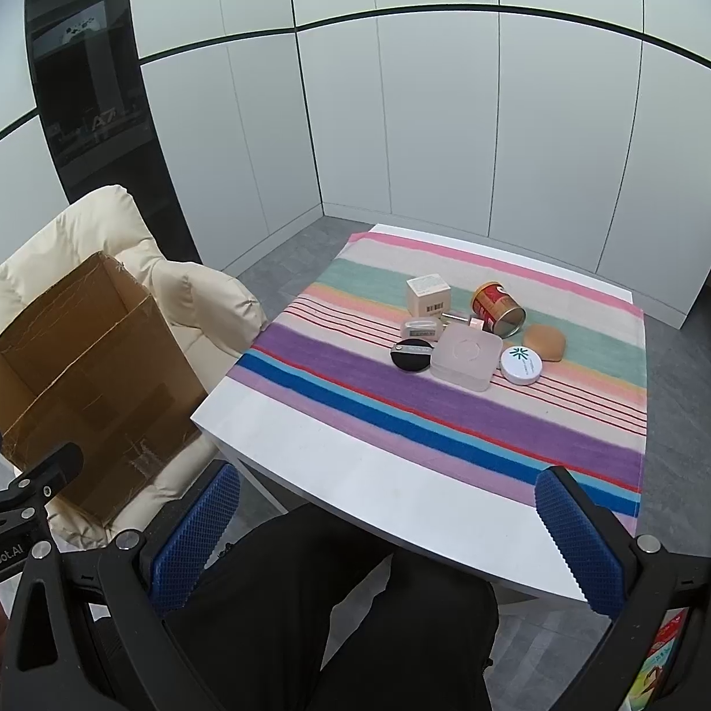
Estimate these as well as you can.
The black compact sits 0.456m from the camera.
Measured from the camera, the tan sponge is 0.458m away.
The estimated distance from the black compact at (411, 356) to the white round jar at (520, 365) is 0.143m.
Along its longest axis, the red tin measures 0.083m.
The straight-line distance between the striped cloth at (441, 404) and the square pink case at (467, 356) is 0.069m.
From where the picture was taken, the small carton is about 0.482m away.
